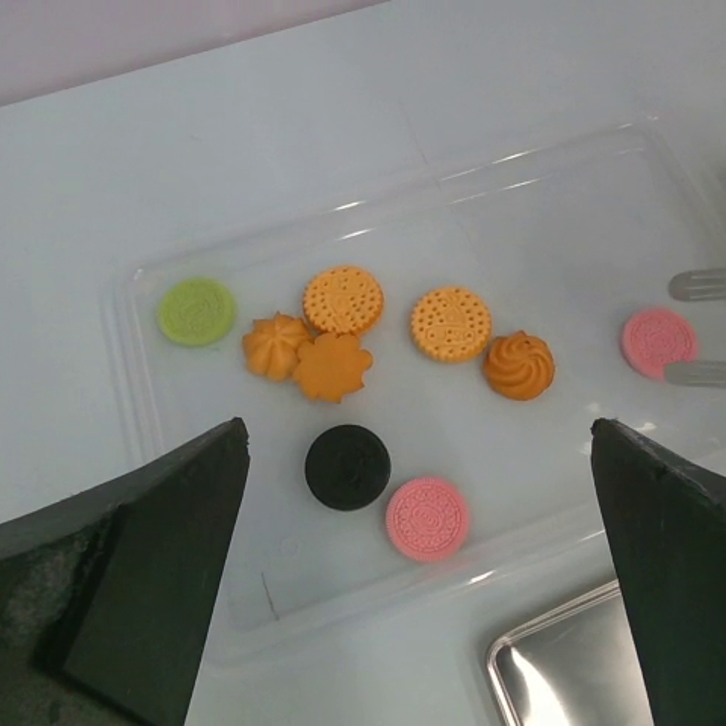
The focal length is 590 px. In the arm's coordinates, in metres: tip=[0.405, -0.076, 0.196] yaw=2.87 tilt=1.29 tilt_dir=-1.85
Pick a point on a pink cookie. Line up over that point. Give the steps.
Pink cookie: pixel (427, 518)
Spot straight below the gripper: (422, 533)
Offset right in the image ≈ 0.003 m
Offset up in the image ≈ 0.008 m
Image right, in the arm's axes = (cos(yaw), sin(yaw)) = (cos(2.87), sin(2.87)) = (-0.963, 0.268)
Image up, in the arm's axes = (-sin(yaw), cos(yaw)) = (-0.268, -0.963)
Move = offset right × image right + offset up × image up = 0.003 × (-0.963, 0.268) + 0.008 × (-0.268, -0.963) = (-0.005, -0.007) m
Goal = tip + move = (0.405, -0.076) + (-0.005, -0.007) = (0.400, -0.083) m
Length of the move = √((-0.005)² + (-0.007)²) = 0.009 m
Already lined up (within 0.02 m)? 0.009 < 0.02, so yes
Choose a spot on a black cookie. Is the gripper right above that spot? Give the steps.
Black cookie: pixel (347, 462)
Spot straight below the gripper: (422, 533)
Offset right in the image ≈ -0.039 m
Offset up in the image ≈ 0.037 m
Image right, in the arm's axes = (cos(yaw), sin(yaw)) = (cos(2.87), sin(2.87)) = (-0.963, 0.268)
Image up, in the arm's axes = (-sin(yaw), cos(yaw)) = (-0.268, -0.963)
Move = offset right × image right + offset up × image up = -0.039 × (-0.963, 0.268) + 0.037 × (-0.268, -0.963) = (0.028, -0.046) m
Goal = tip + move = (0.405, -0.076) + (0.028, -0.046) = (0.433, -0.122) m
Length of the move = √(0.028² + (-0.046)²) = 0.054 m
Lined up (within 0.02 m)? 0.054 ≥ 0.02, so no
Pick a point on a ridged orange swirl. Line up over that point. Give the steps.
Ridged orange swirl: pixel (518, 366)
Spot straight below the gripper: (422, 533)
Offset right in the image ≈ 0.056 m
Offset up in the image ≈ 0.091 m
Image right, in the arm's axes = (cos(yaw), sin(yaw)) = (cos(2.87), sin(2.87)) = (-0.963, 0.268)
Image up, in the arm's axes = (-sin(yaw), cos(yaw)) = (-0.268, -0.963)
Move = offset right × image right + offset up × image up = 0.056 × (-0.963, 0.268) + 0.091 × (-0.268, -0.963) = (-0.078, -0.073) m
Goal = tip + move = (0.405, -0.076) + (-0.078, -0.073) = (0.327, -0.149) m
Length of the move = √((-0.078)² + (-0.073)²) = 0.107 m
Already lined up (within 0.02 m)? 0.107 ≥ 0.02, so no
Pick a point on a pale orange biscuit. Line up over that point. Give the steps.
Pale orange biscuit: pixel (451, 324)
Spot straight below the gripper: (422, 533)
Offset right in the image ≈ 0.019 m
Offset up in the image ≈ 0.119 m
Image right, in the arm's axes = (cos(yaw), sin(yaw)) = (cos(2.87), sin(2.87)) = (-0.963, 0.268)
Image up, in the arm's axes = (-sin(yaw), cos(yaw)) = (-0.268, -0.963)
Move = offset right × image right + offset up × image up = 0.019 × (-0.963, 0.268) + 0.119 × (-0.268, -0.963) = (-0.050, -0.110) m
Goal = tip + move = (0.405, -0.076) + (-0.050, -0.110) = (0.355, -0.186) m
Length of the move = √((-0.050)² + (-0.110)²) = 0.121 m
Already lined up (within 0.02 m)? 0.121 ≥ 0.02, so no
